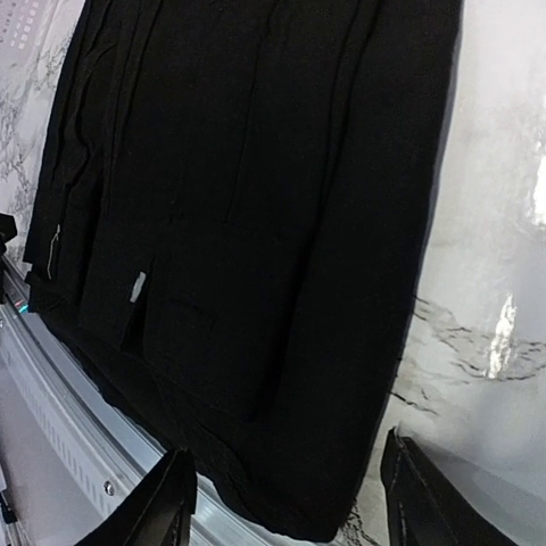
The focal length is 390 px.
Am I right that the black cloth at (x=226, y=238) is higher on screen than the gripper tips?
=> yes
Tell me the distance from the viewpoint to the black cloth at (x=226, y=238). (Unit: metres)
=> 0.120 metres
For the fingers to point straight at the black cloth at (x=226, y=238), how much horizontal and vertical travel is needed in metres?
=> left by 0.018 metres and up by 0.044 metres
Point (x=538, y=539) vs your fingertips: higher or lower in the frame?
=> lower
